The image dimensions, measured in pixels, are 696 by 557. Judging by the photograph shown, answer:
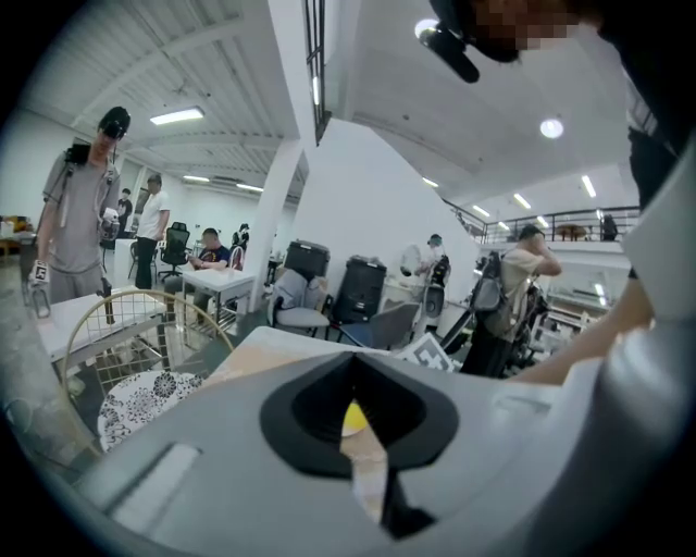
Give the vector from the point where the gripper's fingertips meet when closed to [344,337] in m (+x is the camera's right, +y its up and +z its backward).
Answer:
(-0.050, -0.782, -1.837)

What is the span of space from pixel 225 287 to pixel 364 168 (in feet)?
9.404

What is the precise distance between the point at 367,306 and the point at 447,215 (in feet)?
8.429

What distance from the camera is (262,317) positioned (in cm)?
197.4

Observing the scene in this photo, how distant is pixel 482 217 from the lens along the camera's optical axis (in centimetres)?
678.8

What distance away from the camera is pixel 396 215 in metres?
2.871

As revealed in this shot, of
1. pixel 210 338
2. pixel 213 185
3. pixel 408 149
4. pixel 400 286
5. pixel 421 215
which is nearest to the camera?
pixel 210 338

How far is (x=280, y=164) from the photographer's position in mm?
1763

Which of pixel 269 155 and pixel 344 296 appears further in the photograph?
pixel 269 155

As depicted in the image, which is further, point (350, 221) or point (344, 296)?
point (350, 221)

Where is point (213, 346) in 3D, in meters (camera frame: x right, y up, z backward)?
(-1.214, -0.691, -1.168)

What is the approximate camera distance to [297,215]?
2.683m

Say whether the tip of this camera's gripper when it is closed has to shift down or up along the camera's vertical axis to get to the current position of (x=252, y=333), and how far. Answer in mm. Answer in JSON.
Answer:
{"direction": "down", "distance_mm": 173}

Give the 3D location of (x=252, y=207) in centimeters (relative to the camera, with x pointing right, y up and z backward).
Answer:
(-281.7, 188.6, -431.7)

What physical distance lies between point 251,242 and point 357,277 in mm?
1404

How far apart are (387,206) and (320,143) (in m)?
1.755

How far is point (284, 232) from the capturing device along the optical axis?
5.083m

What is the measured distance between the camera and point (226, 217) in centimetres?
415.2

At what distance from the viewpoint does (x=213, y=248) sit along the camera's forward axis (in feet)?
5.680

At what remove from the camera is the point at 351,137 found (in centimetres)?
264.3

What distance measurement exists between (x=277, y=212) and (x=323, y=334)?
164.8cm

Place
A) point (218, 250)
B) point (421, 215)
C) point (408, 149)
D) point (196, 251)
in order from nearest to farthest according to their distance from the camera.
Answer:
point (218, 250) → point (421, 215) → point (196, 251) → point (408, 149)

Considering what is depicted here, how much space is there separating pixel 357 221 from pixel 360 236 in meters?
0.273

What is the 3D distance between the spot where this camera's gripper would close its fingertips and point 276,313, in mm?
1250

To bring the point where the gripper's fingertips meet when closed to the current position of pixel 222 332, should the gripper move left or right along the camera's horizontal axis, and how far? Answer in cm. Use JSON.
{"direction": "left", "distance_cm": 45.1}

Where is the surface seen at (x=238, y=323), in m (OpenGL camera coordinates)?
(-1.281, -0.626, -1.678)

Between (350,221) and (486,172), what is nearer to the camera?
(350,221)
